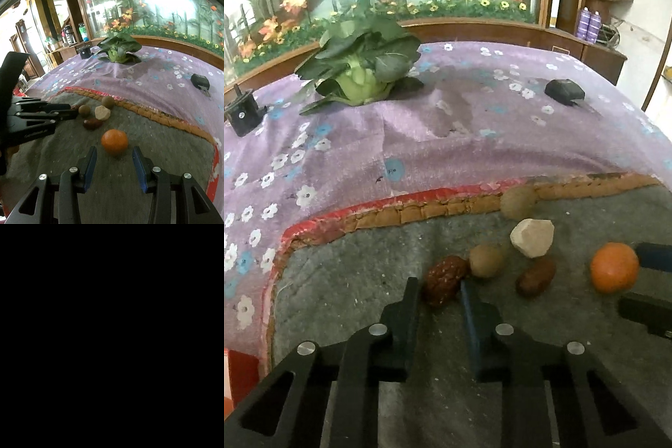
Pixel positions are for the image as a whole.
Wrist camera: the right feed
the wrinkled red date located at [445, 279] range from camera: 12.3 cm
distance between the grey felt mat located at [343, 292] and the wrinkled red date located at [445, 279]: 6.3 cm
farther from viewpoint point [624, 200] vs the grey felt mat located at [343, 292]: point [624, 200]
